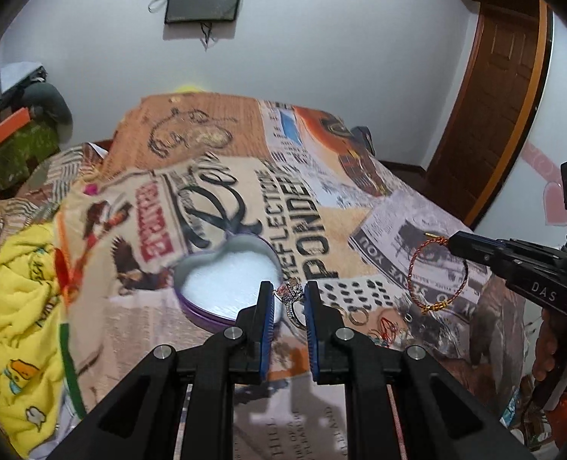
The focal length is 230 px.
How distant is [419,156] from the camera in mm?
1939

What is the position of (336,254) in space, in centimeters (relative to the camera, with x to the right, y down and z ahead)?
(6.5, 3.0, 28.1)

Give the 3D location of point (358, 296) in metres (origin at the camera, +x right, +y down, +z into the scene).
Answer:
(0.086, 0.076, 0.251)

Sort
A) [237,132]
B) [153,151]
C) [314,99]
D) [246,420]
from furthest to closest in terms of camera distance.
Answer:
[314,99] > [237,132] > [153,151] > [246,420]

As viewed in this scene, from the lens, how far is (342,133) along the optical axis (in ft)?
2.363

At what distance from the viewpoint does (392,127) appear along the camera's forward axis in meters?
1.652

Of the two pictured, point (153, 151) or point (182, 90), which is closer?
point (153, 151)

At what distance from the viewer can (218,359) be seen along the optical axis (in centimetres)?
6.6

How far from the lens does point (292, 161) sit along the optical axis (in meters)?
0.538

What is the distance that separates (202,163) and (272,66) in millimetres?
1179

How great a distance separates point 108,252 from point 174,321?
136mm

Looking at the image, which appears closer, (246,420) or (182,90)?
(246,420)

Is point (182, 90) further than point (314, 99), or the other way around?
point (314, 99)

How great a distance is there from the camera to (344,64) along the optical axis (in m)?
1.218

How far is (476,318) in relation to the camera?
20.3cm

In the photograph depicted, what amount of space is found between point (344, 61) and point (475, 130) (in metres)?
1.237

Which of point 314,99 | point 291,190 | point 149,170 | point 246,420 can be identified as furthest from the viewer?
point 314,99

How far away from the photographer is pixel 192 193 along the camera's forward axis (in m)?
0.292

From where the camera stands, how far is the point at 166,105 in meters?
0.557

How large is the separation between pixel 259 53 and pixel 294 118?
31.40 inches

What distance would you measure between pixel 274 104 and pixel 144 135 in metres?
0.473

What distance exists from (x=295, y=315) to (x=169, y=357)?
16.5cm

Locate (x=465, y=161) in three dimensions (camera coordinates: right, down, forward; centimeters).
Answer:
(154.8, -59.3, 147.8)
